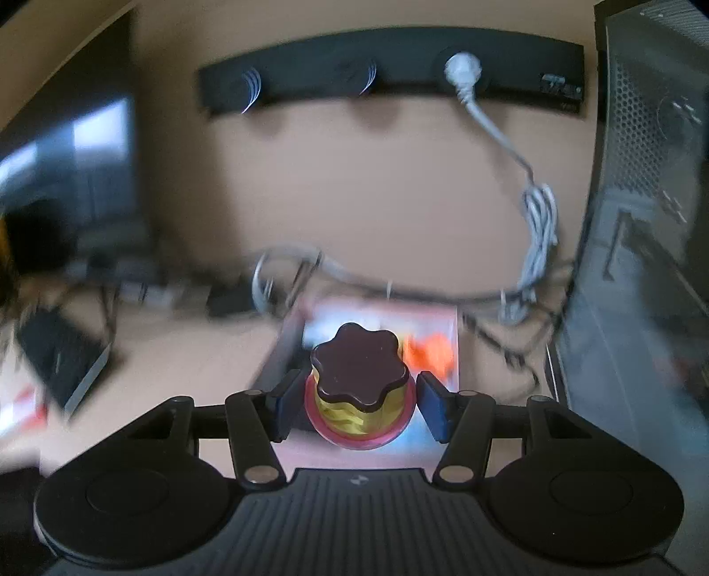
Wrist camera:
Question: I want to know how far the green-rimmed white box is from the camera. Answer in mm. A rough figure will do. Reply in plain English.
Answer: The camera can't see the green-rimmed white box from here.

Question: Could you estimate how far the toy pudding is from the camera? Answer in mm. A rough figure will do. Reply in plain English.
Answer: The depth at the toy pudding is 113 millimetres.

